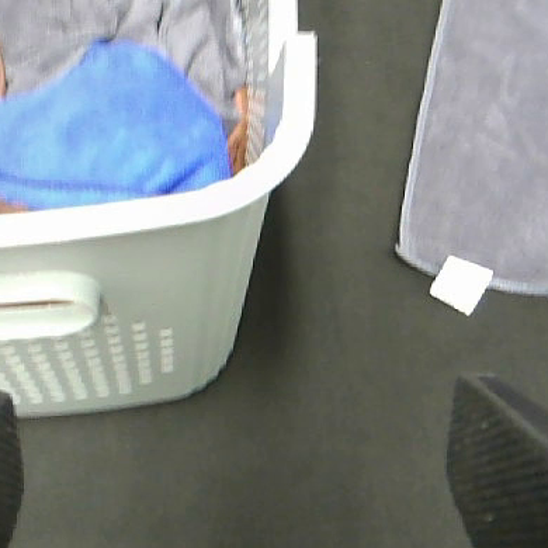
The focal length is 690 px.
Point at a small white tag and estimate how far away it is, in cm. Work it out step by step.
Pixel: (460, 284)
Edges: (440, 272), (482, 294)
Span in the image = sqrt((482 - 440)^2 + (294 - 272)^2) = 47 px
Physical span ≈ 2.7 cm
Distance = focal length * physical span / span in the image = 690 * 2.7 / 47 = 39.6 cm
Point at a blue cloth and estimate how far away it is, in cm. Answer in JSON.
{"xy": [120, 129], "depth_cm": 37.2}
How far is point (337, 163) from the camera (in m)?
0.449
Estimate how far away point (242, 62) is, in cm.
41.0
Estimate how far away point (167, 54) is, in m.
0.413
